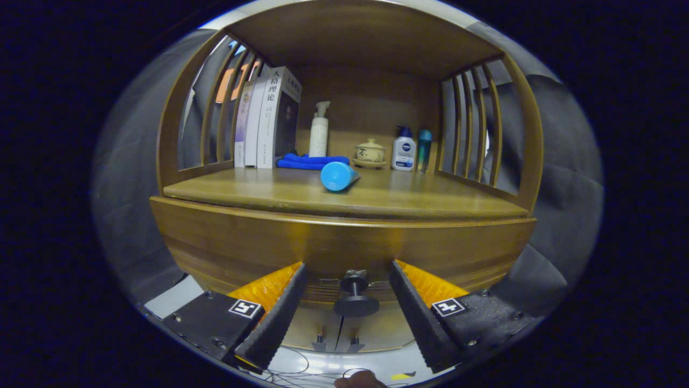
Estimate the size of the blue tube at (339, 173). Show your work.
Actual size ≈ 3.2 cm
Edges: (324, 185), (349, 166)
Size in pixels = √((349 − 324)² + (185 − 166)²) = 31 px
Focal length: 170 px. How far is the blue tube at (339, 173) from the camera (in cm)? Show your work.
Distance from the camera = focal length × actual size / size in pixels = 170 × 3.2 / 31 = 17.5 cm
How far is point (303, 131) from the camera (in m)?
0.440
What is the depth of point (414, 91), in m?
0.399
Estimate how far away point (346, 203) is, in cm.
14.1
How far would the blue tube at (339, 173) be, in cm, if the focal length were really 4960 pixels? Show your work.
Distance from the camera = focal length × actual size / size in pixels = 4960 × 3.2 / 31 = 512.0 cm
